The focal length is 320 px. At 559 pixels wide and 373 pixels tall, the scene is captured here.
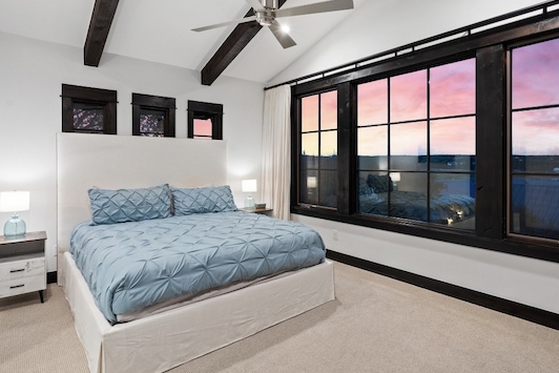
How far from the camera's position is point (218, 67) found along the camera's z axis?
4192mm

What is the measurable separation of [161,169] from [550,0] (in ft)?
13.6

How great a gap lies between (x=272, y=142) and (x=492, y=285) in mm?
3296

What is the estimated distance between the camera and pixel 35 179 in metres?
3.32

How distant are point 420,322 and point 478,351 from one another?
452mm

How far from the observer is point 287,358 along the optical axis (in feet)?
6.99

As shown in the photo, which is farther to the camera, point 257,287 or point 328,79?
point 328,79

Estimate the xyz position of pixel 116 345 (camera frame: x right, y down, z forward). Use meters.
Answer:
(-0.92, 0.89, 1.80)

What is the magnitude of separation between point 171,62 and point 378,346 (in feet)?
13.0

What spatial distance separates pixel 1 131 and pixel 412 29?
14.1ft

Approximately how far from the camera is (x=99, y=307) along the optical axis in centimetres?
200

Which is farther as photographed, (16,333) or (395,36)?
(395,36)

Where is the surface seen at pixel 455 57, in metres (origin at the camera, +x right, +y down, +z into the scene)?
(1.66, -1.23, 3.02)

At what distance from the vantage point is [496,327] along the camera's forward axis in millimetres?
2549

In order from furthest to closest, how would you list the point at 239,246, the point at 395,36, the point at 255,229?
the point at 395,36 > the point at 255,229 > the point at 239,246

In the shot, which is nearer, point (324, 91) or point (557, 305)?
point (557, 305)

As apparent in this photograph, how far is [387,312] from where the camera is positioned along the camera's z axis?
2782 millimetres

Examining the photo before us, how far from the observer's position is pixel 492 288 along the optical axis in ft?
9.34

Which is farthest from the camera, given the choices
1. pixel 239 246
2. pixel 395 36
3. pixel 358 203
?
pixel 358 203

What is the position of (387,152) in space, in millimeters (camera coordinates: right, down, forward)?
(1264, -400, 3771)

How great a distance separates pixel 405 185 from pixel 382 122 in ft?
2.58

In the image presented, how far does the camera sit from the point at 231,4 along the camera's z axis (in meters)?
3.33

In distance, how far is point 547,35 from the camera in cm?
249
